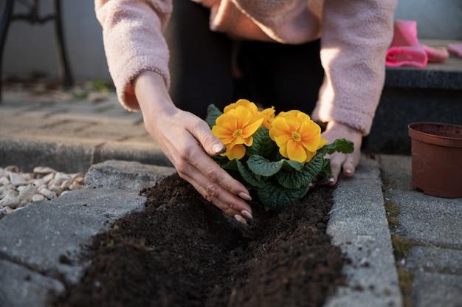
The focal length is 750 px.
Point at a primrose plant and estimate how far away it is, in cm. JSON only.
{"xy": [272, 150], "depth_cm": 90.6}
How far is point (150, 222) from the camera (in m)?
0.844
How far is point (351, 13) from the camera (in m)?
1.045
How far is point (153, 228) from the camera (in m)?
0.836
